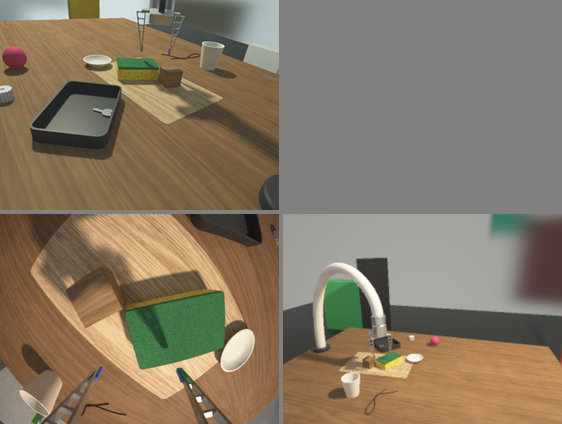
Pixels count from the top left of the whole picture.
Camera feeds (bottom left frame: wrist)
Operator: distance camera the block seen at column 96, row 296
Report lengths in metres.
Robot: 0.107 metres
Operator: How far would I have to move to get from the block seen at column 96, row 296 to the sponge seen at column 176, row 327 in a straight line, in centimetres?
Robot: 8.3 centimetres
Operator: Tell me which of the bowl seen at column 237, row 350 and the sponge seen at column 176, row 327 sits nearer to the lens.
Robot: the sponge
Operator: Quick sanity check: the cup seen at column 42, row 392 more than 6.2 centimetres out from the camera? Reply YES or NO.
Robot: YES
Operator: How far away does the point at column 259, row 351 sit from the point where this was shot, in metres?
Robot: 0.181 metres
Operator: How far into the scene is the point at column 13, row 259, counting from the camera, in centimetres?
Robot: 12.7 centimetres
